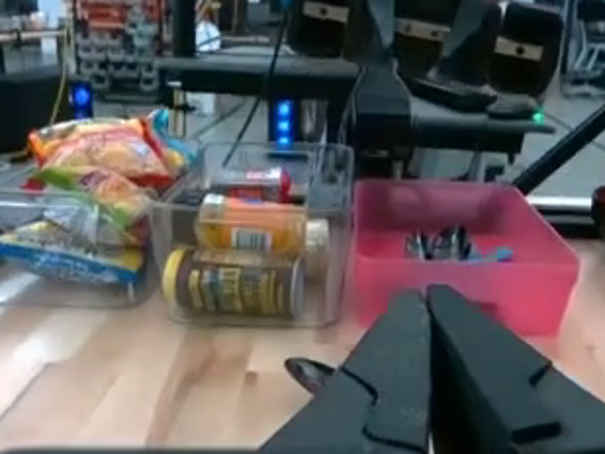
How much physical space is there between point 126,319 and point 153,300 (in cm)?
3.7

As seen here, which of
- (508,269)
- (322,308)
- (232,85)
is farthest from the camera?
(232,85)

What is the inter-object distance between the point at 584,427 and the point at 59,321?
535mm

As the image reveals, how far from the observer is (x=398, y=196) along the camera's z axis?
0.739 m

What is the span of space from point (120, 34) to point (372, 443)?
15.598 feet

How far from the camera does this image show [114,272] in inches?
22.38

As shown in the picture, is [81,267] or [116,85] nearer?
[81,267]

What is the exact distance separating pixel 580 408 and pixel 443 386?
0.022 metres

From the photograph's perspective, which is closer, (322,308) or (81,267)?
(322,308)

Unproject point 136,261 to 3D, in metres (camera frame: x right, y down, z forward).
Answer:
(-0.144, 0.029, 0.571)

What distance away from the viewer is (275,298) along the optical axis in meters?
0.523

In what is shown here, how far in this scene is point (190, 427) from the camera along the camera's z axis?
40.7 cm

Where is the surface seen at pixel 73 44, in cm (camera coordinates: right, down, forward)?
(-156.6, -126.4, 446.7)

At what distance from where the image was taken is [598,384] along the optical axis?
44.6 centimetres

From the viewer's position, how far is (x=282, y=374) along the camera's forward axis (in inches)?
18.31

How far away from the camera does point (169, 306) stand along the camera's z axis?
21.22 inches

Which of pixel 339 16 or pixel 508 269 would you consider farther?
pixel 508 269

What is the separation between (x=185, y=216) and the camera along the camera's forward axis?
0.517 metres

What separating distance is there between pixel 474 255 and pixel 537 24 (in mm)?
296

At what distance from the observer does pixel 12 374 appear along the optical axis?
46.6 cm

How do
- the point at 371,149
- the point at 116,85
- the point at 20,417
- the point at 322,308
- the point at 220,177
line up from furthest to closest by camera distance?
1. the point at 116,85
2. the point at 371,149
3. the point at 220,177
4. the point at 322,308
5. the point at 20,417

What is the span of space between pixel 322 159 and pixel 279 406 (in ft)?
1.269

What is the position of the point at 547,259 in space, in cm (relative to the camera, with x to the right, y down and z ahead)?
(22.6, 3.0, 56.8)
